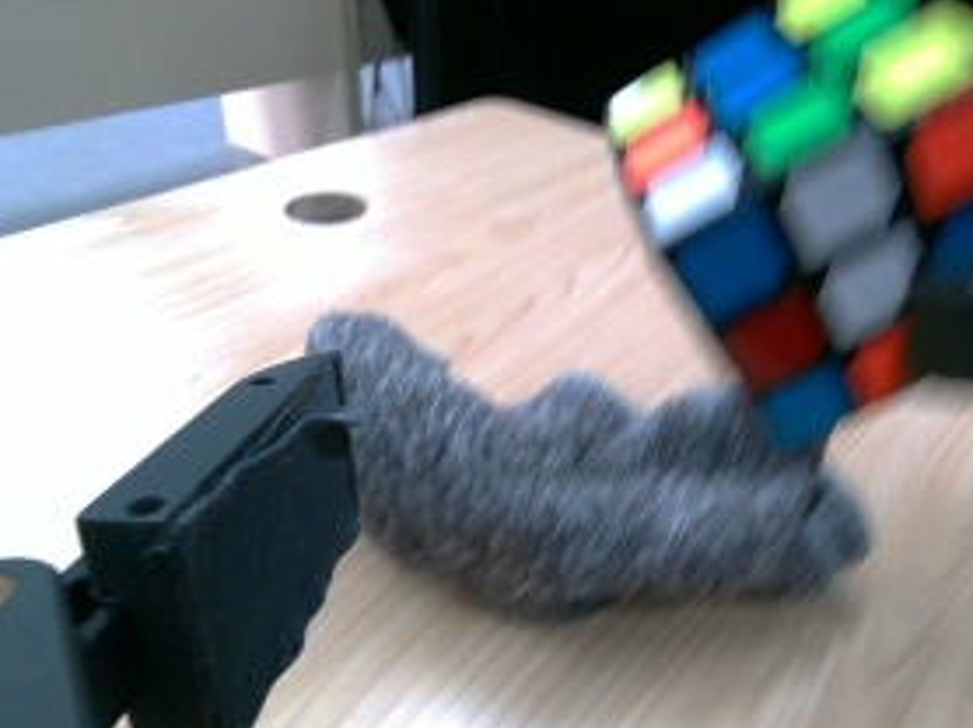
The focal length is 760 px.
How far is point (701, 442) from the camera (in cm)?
24.5
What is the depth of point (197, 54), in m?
1.51
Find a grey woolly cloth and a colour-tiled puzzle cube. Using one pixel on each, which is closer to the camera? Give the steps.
Grey woolly cloth: pixel (575, 502), depth ≈ 21.1 cm
Colour-tiled puzzle cube: pixel (817, 141), depth ≈ 11.5 cm
Depths: 11.5 < 21.1
Answer: colour-tiled puzzle cube
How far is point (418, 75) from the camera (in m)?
1.52
